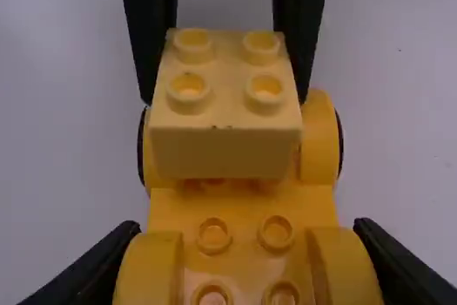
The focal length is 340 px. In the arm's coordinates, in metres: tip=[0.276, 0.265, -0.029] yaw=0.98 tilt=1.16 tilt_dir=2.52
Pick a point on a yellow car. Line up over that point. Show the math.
Yellow car: at (244, 205)
Going straight down, the gripper lands at: (251, 240)
Gap right in the picture ≈ -0.002 m
Gap up in the picture ≈ 0.005 m
Picture right, in the arm's axes = (cos(yaw), sin(yaw)) = (cos(0.98), sin(0.98)) = (0.557, 0.830)
Picture up, in the arm's axes = (-sin(yaw), cos(yaw)) = (-0.830, 0.557)
Move = gap right × picture right + gap up × picture up = -0.002 × (0.557, 0.830) + 0.005 × (-0.830, 0.557) = (-0.005, 0.001) m
New position = tip + move = (0.276, 0.265) + (-0.005, 0.001) = (0.271, 0.266) m
Length of the move = √((-0.005)² + 0.001²) = 0.005 m
Lined up before moving (within 0.02 m)? 0.005 < 0.02, so yes
